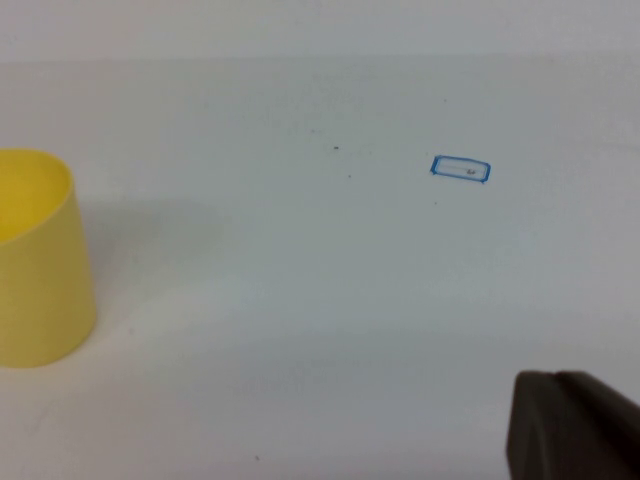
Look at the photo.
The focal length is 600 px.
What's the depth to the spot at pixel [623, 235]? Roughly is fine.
34 cm
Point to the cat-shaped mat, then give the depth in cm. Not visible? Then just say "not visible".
not visible
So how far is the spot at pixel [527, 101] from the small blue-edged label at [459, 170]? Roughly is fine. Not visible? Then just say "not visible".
11 cm
